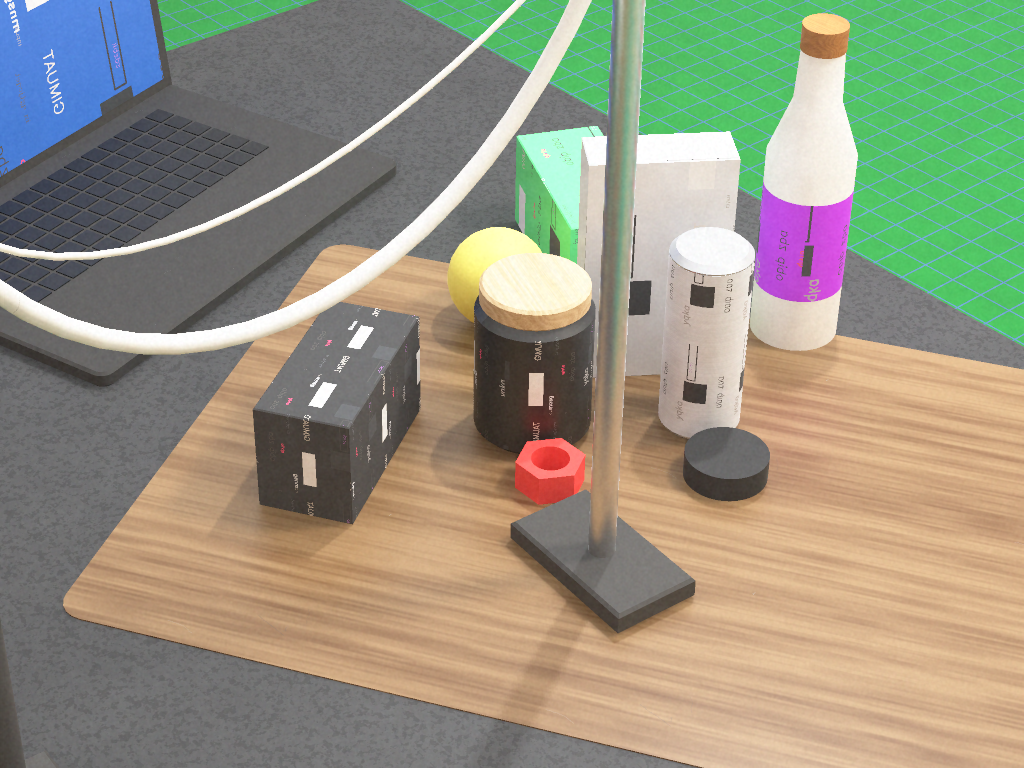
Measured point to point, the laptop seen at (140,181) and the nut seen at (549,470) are 1.5 ft apart.
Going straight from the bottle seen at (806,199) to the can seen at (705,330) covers 0.4 ft.
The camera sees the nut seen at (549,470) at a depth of 4.3 ft.
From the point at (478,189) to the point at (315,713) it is 1.9 ft.
